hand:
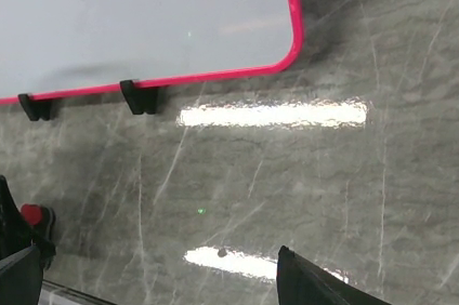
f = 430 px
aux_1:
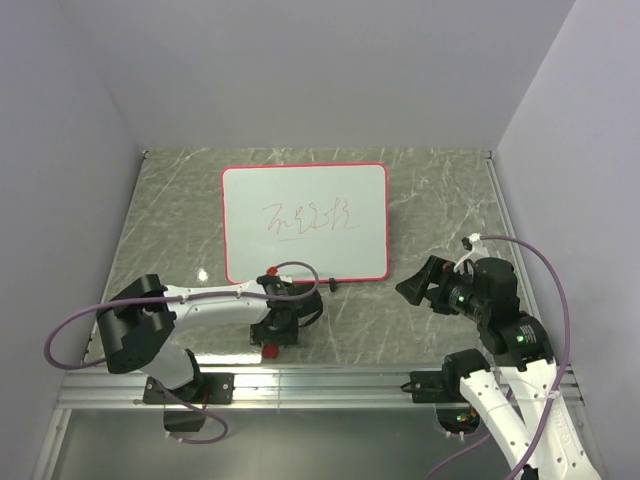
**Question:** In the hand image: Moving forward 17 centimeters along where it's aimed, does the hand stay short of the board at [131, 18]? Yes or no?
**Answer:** yes

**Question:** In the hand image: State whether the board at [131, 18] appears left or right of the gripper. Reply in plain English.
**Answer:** I'd say left.

